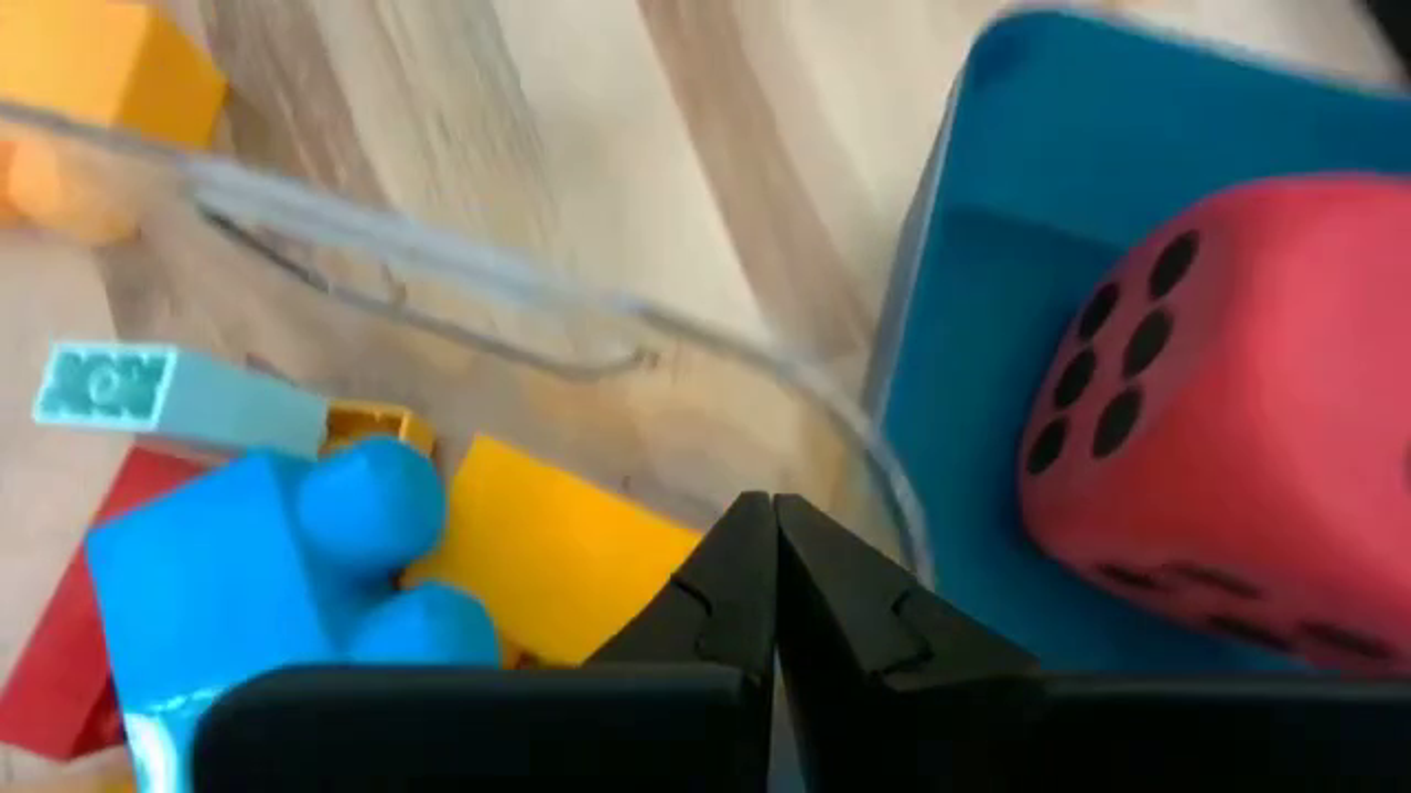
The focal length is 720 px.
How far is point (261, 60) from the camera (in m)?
0.23
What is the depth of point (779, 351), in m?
0.21
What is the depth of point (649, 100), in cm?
22.3
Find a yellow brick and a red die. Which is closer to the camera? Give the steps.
Yellow brick: at (556, 549), depth ~ 15.7 cm
Red die: at (1218, 452), depth ~ 12.4 cm
Depths: 12.4 < 15.7
Closer to the camera: red die
